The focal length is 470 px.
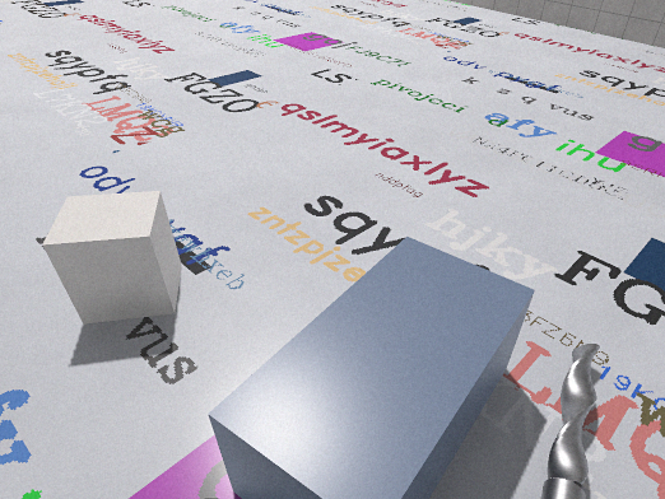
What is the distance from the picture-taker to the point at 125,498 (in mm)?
145

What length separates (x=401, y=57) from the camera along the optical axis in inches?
20.13

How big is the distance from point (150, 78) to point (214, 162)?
178mm

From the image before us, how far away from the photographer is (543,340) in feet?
0.63

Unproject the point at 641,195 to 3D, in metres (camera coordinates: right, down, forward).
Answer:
(0.197, -0.035, 0.286)

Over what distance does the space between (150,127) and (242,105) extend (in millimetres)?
75

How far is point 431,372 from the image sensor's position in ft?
0.42

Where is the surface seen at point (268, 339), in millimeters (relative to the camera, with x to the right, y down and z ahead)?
(-26, 37, 195)

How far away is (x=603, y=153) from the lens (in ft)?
1.09

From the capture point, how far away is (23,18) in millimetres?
601

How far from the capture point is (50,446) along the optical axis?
0.16 meters

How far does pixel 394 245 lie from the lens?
0.25 meters
